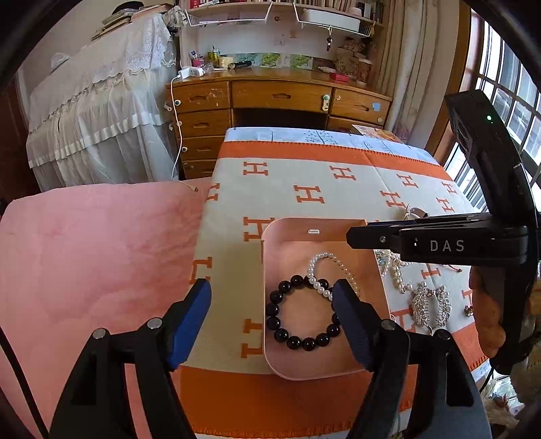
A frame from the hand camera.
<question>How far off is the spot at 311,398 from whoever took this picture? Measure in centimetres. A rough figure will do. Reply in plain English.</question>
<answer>The depth at the spot at 311,398 is 16 cm.</answer>
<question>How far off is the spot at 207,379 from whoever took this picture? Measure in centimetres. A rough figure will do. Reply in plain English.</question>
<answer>The depth at the spot at 207,379 is 17 cm.</answer>
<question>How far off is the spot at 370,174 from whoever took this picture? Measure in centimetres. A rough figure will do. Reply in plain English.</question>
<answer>The depth at the spot at 370,174 is 40 cm.</answer>
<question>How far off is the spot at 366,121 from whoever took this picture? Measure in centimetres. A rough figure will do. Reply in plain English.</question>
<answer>The depth at the spot at 366,121 is 92 cm.</answer>
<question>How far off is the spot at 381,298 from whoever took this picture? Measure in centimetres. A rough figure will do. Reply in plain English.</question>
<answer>The depth at the spot at 381,298 is 19 cm.</answer>
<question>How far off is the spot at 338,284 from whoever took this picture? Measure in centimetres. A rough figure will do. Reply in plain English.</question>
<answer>The depth at the spot at 338,284 is 11 cm.</answer>
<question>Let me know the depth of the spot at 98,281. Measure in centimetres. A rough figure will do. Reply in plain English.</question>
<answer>Relative to the camera, the spot at 98,281 sits at a depth of 35 cm.</answer>
